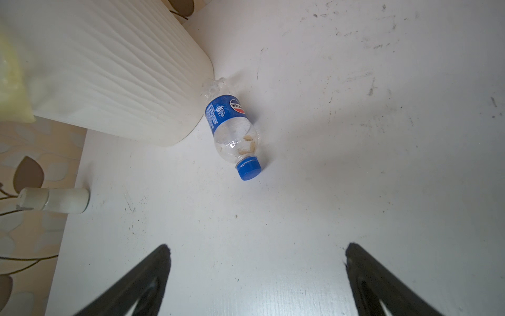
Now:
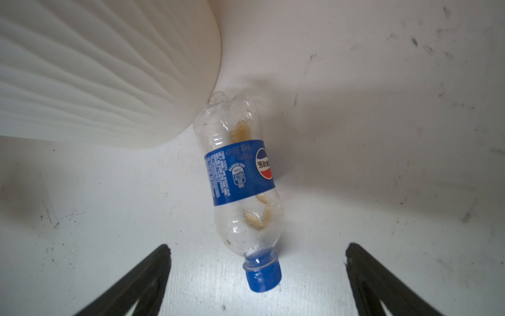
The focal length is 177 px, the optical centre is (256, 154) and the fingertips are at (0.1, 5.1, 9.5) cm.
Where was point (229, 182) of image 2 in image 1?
[216, 115]
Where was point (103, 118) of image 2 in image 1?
[154, 108]
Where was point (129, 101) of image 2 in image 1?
[165, 97]
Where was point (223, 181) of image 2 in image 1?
[214, 117]
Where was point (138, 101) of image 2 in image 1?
[169, 97]
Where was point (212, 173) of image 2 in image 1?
[209, 118]
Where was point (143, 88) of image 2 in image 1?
[170, 88]
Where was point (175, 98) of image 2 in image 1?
[188, 96]
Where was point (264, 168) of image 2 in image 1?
[237, 108]
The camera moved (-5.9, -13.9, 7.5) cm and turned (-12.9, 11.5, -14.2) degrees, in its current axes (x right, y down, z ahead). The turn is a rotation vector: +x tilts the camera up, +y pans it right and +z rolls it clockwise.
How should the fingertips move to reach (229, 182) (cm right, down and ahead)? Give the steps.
In image 1: (216, 115)
Lens distortion: small
Without the rotation = (216, 115) rotated by (12.9, -11.5, 14.2) degrees = (189, 51)
Disparity in y = 51 − 182 = -131 px
Pixels from centre = 51 − 154 = -103 px
Depth = (focal length × move down − pixels from centre × move ahead) / disparity = (177 × (-13.9) − (-103) × 7.5) / (-131) = (-2460.3 − (-772.5)) / (-131) = -1687.8 / (-131) = 12.9 cm
Right of the camera = (x − centre x) × depth / focal length = (229 − 256) × 12.9 / 177 = -2.0 cm
Down from the camera = (y − centre y) × depth / focal length = (182 − 154) × 12.9 / 177 = 2.0 cm
Offset = (right, down, depth) − fingertips = (-2.0, 2.0, 12.9) − (0.1, 5.1, 9.5) = (-2.1, -3.1, 3.4) cm
Between the fingers? no
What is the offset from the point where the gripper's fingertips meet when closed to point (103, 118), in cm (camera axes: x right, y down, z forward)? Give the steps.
In image 1: (154, 108)
Lens distortion: small
Without the rotation = (154, 108) rotated by (12.9, -11.5, 14.2) degrees = (108, 13)
Disparity in y = 13 − 118 = -105 px
Pixels from centre = 13 − 154 = -141 px
Depth = (focal length × move down − pixels from centre × move ahead) / disparity = (177 × (-13.9) − (-141) × 7.5) / (-105) = (-2460.3 − (-1057.5)) / (-105) = -1402.8 / (-105) = 13.4 cm
Right of the camera ≈ -11.7 cm
Down from the camera ≈ -2.5 cm
Offset = (right, down, depth) − fingertips = (-11.7, -2.5, 13.4) − (0.1, 5.1, 9.5) = (-11.8, -7.6, 3.9) cm
Between the fingers? no
